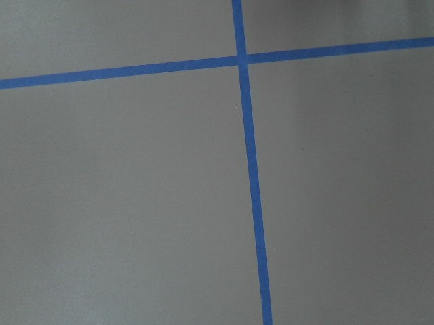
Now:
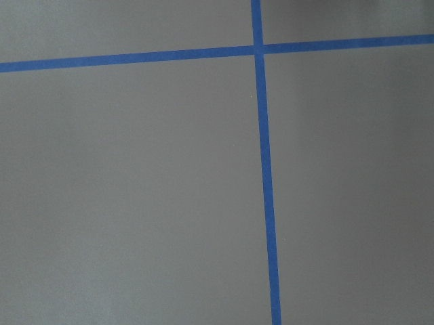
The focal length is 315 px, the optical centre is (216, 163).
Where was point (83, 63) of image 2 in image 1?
[66, 79]
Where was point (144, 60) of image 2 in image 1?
[127, 74]
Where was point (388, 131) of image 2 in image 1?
[375, 138]
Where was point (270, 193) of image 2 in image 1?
[258, 204]
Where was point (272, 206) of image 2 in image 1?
[260, 216]
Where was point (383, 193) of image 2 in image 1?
[372, 201]
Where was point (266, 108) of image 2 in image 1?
[251, 119]
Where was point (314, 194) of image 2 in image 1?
[302, 203]
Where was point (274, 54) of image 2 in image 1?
[258, 64]
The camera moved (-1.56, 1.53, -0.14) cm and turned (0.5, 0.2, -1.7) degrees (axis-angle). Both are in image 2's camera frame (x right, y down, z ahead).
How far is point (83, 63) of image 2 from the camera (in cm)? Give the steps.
Same point in image 1: (66, 79)
Lens distortion: small
Without the rotation = (66, 79) rotated by (-0.5, -0.2, 1.7) degrees = (68, 77)
Parallax in x = 68 - 83 = -15 px
Pixels from centre = 68 - 216 = -148 px
Depth = (focal length · move right - pixels from centre · move ahead) / parallax = (315 · (-1.56) - (-148) · (-0.14)) / (-15) = (-491.4 - 20.72) / (-15) = -512.12 / (-15) = 34.1 cm
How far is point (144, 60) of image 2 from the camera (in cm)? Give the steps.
Same point in image 1: (127, 74)
Lens distortion: small
Without the rotation = (127, 74) rotated by (-0.5, -0.2, 1.7) degrees = (129, 74)
Parallax in x = 129 - 144 = -15 px
Pixels from centre = 129 - 216 = -87 px
Depth = (focal length · move right - pixels from centre · move ahead) / parallax = (315 · (-1.56) - (-87) · (-0.14)) / (-15) = (-491.4 - 12.18) / (-15) = -503.58 / (-15) = 33.6 cm
